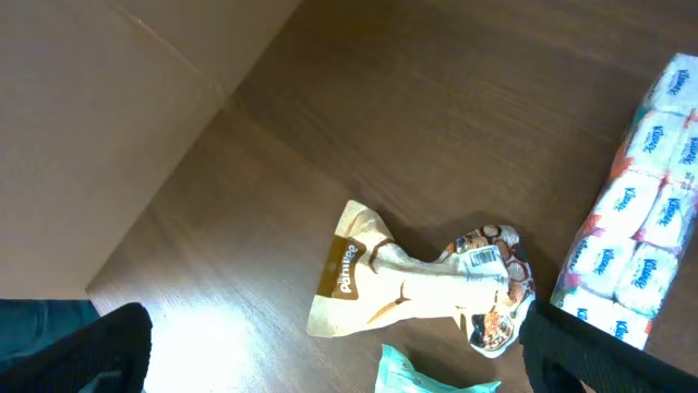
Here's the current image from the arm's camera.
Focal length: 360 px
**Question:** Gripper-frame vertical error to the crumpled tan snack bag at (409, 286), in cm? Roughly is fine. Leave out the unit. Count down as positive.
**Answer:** +16

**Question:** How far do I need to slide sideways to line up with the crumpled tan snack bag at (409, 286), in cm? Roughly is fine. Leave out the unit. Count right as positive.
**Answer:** +6

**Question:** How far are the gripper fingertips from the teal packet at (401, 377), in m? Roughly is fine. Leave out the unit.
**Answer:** 0.28

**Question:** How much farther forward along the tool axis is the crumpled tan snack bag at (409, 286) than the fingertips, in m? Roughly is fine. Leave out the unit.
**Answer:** 0.21

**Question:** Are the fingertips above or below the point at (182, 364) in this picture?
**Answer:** above

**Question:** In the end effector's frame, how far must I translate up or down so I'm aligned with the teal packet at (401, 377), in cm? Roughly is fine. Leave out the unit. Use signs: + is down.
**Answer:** +23

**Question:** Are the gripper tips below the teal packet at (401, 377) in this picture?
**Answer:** no

